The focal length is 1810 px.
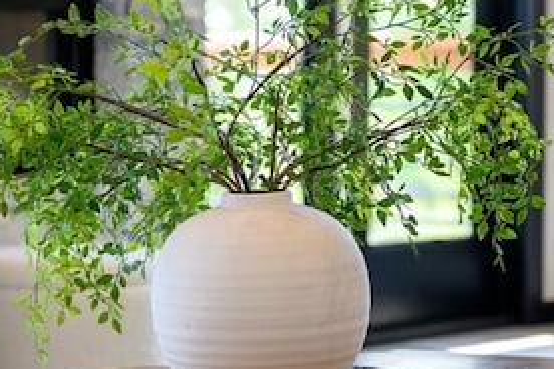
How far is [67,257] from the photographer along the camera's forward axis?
225 centimetres

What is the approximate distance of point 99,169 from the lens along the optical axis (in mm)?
2227

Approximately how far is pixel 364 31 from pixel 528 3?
3.41 meters

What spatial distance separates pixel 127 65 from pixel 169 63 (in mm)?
2250

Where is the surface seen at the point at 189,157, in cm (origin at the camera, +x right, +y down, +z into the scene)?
(-11, -3, 226)

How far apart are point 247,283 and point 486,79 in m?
0.44

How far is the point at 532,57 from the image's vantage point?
2295 mm

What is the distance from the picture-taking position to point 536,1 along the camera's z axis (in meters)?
5.64

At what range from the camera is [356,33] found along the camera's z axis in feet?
7.62

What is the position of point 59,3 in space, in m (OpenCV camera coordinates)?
(-0.52, -0.44, 4.32)

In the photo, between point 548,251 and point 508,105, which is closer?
point 508,105

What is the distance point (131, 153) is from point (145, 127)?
6cm

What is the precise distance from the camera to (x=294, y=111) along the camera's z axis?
232 cm

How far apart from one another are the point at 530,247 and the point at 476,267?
0.18 metres

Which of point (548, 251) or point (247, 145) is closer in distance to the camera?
point (247, 145)

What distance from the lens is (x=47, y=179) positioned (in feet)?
7.20

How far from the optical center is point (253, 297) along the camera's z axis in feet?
6.85

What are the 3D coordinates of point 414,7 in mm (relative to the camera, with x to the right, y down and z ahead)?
(172, -223, 2277)

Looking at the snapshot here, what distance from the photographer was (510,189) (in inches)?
92.7

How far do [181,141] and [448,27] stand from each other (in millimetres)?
392

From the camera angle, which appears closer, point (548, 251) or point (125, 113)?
point (125, 113)
